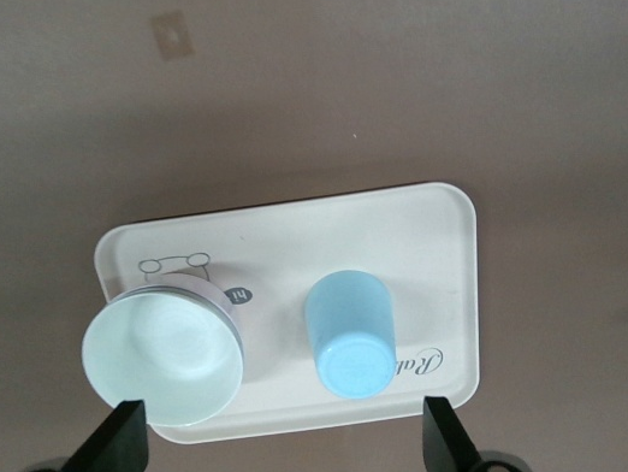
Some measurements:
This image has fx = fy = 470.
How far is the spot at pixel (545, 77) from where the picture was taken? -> About 33.8 cm.
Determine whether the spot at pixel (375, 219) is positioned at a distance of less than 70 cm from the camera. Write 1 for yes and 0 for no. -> 1
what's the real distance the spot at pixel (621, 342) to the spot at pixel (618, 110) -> Roughly 21.2 cm.
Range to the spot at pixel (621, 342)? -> Roughly 42.1 cm from the viewpoint.
